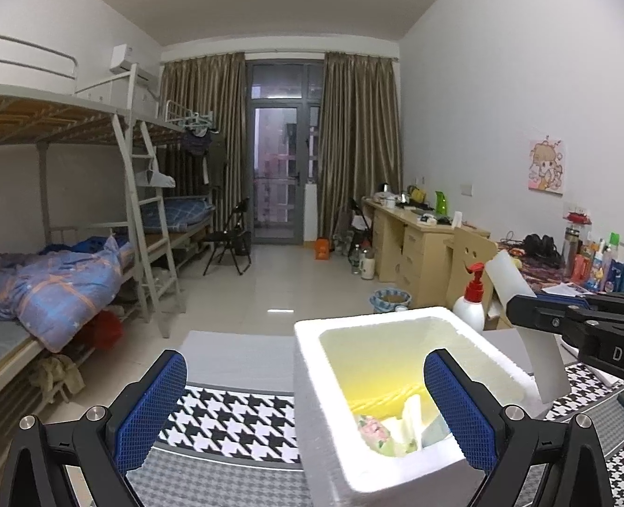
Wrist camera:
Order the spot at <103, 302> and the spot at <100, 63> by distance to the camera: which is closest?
spot at <103, 302>
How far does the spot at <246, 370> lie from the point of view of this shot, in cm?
42.0
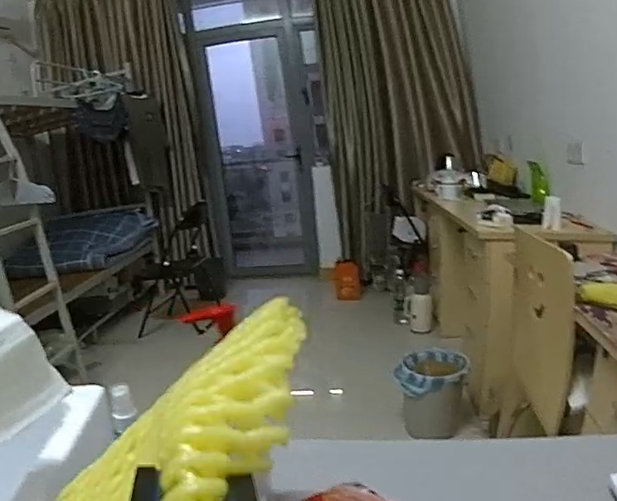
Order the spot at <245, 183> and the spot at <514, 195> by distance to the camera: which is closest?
spot at <514, 195>
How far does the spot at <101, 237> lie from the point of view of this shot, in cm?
325.4
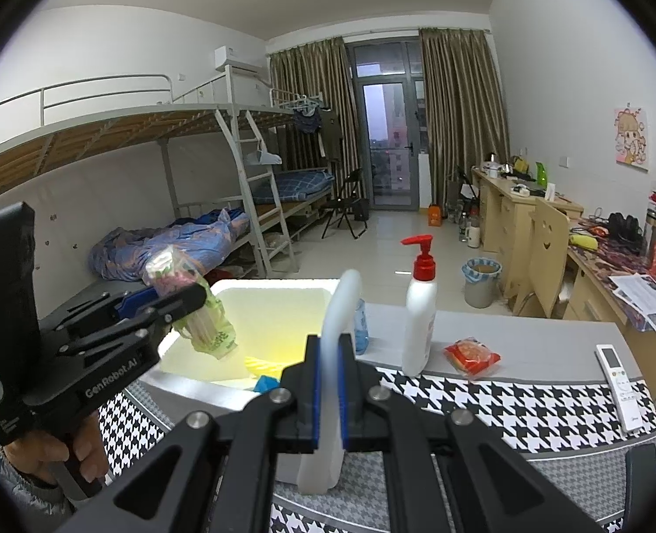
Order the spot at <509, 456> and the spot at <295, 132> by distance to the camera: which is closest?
spot at <509, 456>
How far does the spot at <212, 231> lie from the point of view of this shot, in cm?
154.4
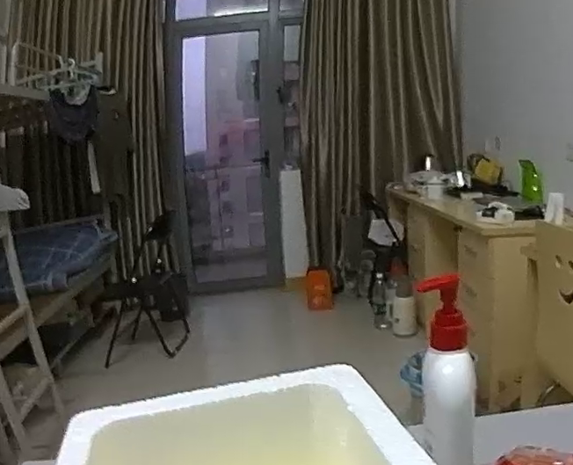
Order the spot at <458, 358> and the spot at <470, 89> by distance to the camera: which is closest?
spot at <458, 358>
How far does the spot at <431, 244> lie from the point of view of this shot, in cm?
258.0
